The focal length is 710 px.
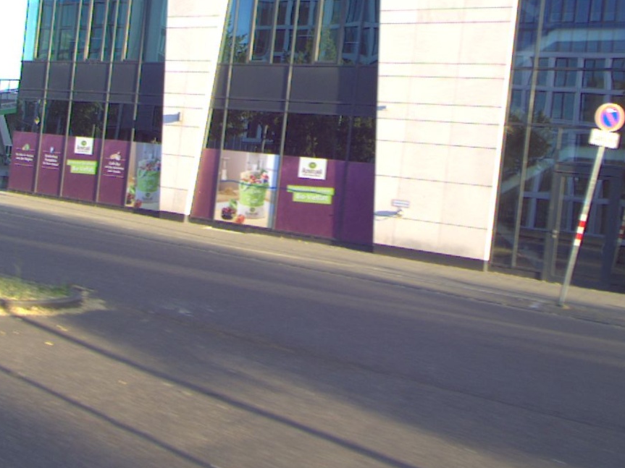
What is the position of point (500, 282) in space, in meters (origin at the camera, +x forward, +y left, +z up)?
(14.23, -3.65, -0.90)

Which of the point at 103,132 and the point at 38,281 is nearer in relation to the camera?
the point at 38,281

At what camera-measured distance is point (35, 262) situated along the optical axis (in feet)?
34.6

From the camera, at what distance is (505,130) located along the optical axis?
15721mm

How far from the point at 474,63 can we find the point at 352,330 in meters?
9.41

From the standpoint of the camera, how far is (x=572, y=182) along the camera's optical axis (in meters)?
18.1

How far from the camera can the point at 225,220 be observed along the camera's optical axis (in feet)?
63.2

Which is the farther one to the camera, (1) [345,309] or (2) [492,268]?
(2) [492,268]

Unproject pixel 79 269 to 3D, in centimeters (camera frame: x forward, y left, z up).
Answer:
(1041, 345, -50)

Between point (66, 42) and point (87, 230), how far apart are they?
917 centimetres

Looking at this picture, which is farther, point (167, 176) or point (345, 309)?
point (167, 176)

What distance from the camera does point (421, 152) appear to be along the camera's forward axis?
648 inches

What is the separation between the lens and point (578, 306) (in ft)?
40.1

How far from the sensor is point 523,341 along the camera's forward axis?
352 inches

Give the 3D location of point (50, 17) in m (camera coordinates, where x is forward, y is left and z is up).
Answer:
(22.74, 8.61, 6.82)

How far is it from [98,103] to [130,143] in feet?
6.04

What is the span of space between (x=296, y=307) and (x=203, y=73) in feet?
37.5

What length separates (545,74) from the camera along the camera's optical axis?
18347 millimetres

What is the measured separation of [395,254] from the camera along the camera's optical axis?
16759mm

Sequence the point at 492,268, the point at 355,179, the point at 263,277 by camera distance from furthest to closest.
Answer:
the point at 355,179, the point at 492,268, the point at 263,277

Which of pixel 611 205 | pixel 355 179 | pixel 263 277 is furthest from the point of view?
pixel 355 179

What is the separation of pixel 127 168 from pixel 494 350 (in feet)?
49.7

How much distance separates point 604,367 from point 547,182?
36.0ft
